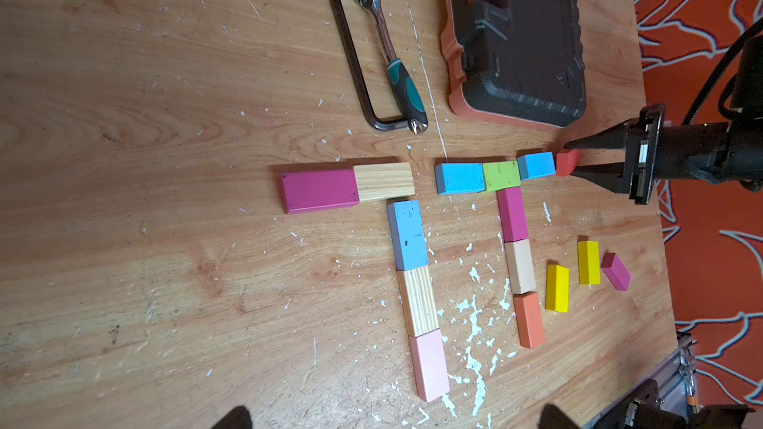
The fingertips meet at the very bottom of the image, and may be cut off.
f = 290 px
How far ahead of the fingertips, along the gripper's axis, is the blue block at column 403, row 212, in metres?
0.200
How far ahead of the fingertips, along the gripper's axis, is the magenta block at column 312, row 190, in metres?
0.169
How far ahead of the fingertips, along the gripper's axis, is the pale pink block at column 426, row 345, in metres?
0.153
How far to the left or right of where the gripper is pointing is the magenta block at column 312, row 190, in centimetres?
6.5 left
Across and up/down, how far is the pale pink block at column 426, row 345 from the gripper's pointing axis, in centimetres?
3.1 right and 11.3 down
